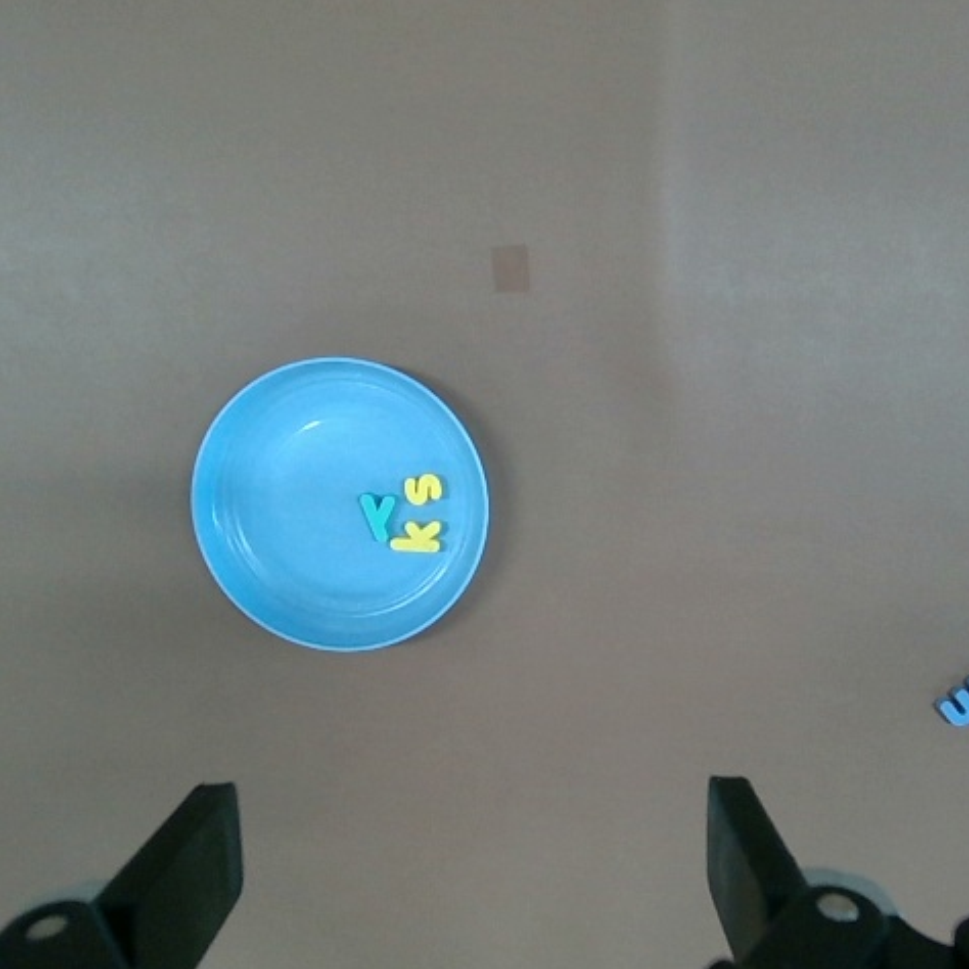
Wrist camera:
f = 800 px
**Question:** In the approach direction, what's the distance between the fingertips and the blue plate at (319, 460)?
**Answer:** 38.4 cm from the fingertips.

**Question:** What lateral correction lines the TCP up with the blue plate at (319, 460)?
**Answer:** For the blue plate at (319, 460): 13.3 cm left.

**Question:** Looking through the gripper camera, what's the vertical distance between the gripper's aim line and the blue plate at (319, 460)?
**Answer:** 5.2 cm up in the tool frame.

